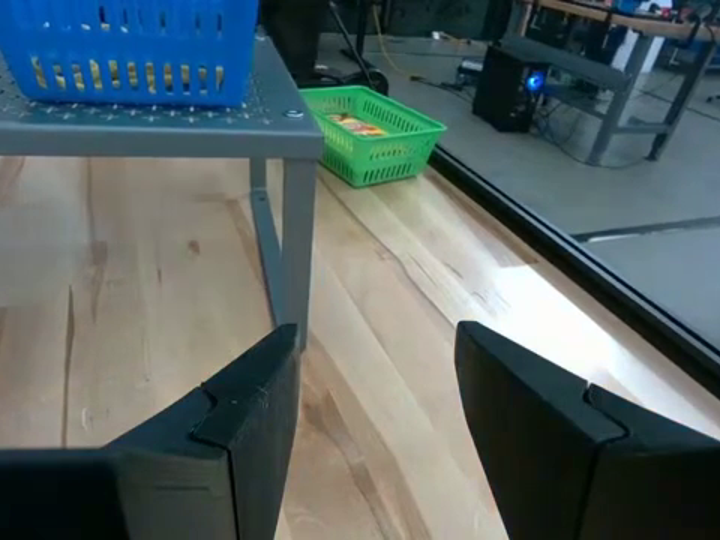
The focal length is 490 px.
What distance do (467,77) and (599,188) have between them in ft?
6.345

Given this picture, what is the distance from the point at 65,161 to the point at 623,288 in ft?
1.632

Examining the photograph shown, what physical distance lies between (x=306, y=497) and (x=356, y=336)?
0.362 feet

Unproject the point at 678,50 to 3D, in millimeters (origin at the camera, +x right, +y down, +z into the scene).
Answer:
(1988, -1373, 3086)

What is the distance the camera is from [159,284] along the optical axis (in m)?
0.321

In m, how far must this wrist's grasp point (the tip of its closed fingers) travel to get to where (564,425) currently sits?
0.047

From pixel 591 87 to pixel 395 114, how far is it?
333.0cm

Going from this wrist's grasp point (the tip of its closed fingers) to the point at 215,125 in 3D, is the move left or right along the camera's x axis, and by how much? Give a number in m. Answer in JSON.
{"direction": "left", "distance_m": 0.068}

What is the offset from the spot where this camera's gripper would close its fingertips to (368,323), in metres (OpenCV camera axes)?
(-0.002, 0.017, 0.210)

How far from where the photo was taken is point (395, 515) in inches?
8.54

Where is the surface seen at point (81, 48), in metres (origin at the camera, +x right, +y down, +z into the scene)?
(-0.112, -0.089, 0.191)

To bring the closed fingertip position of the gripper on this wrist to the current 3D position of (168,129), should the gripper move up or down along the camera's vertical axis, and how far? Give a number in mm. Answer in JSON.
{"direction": "up", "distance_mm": 74}

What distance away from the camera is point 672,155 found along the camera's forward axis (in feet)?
11.328

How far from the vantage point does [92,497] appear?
0.109ft

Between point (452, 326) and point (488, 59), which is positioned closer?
point (452, 326)

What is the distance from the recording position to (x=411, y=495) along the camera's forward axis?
0.225 meters

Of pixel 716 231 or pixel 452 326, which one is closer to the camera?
pixel 452 326

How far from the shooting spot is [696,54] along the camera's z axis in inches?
119.36

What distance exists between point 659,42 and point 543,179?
1.034 meters

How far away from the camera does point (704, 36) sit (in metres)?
2.857

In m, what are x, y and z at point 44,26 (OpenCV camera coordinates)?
(-0.123, -0.095, 0.183)

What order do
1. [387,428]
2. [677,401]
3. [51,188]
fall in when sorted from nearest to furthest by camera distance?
[387,428]
[677,401]
[51,188]

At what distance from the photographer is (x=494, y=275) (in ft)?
1.273

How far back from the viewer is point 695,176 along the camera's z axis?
3.178 m

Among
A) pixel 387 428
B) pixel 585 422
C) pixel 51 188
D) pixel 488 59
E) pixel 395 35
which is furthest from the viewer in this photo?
pixel 395 35

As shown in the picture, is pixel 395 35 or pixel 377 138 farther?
pixel 395 35

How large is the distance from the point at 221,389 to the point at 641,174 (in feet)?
11.616
